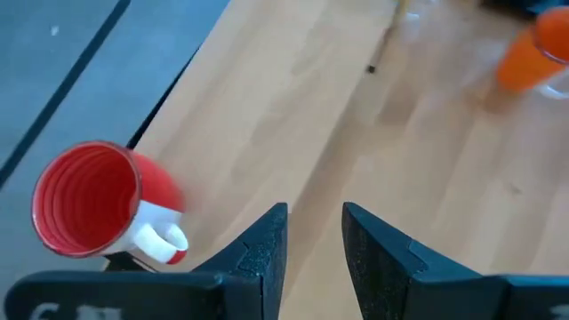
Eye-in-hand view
<question>Can you tell me whether the point at (88, 76) or the red mug seen at (90, 200) is closer to the camera?</question>
<answer>the red mug seen at (90, 200)</answer>
<question>how far apart the red mug seen at (90, 200) and the point at (525, 68)
[cm]</question>
<answer>approximately 56 cm</answer>
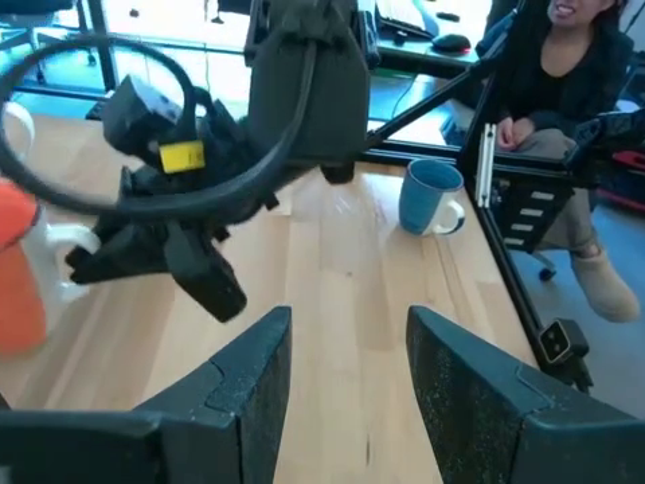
<question>Can you tell me whether the point at (0, 404) or the seated person seen at (566, 81) is closer to the camera?</question>
<answer>the point at (0, 404)</answer>
<question>how far apart the point at (371, 163) and the seated person seen at (566, 81)
[cm]</question>
<answer>approximately 85 cm</answer>
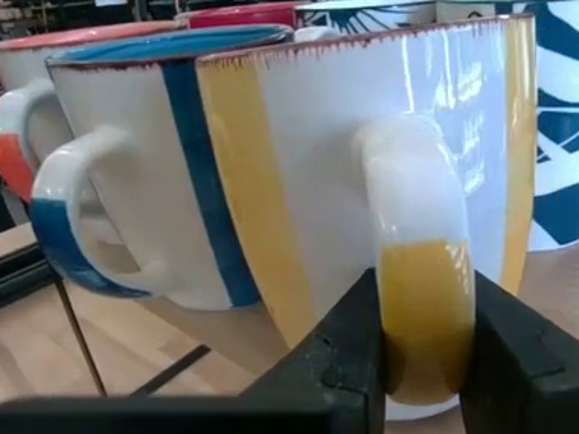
<question>Can you tell me whether the yellow-orange ceramic mug seen at (377, 169) or the point at (104, 92) is closer to the camera?</question>
<answer>the yellow-orange ceramic mug seen at (377, 169)</answer>
<question>how far apart the yellow-orange ceramic mug seen at (377, 169) and the point at (104, 92)
[cm]</question>
<answer>approximately 11 cm</answer>
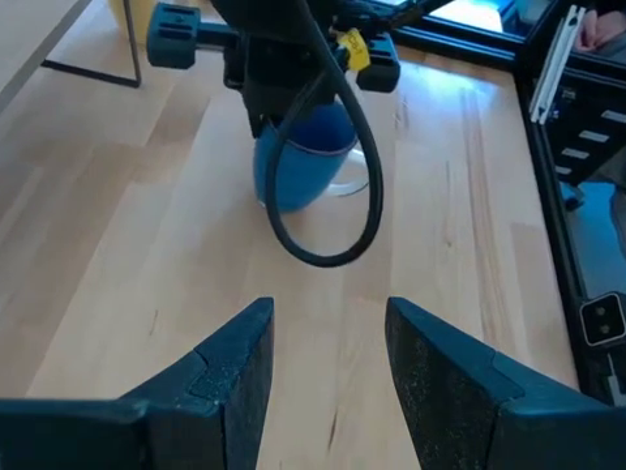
<question>Can you tell me whether the point at (459, 86) or the point at (299, 404) is closer to the camera?</question>
<answer>the point at (299, 404)</answer>
<question>how far apart the point at (299, 404) and the point at (11, 353)
[cm]</question>
<answer>approximately 23 cm</answer>
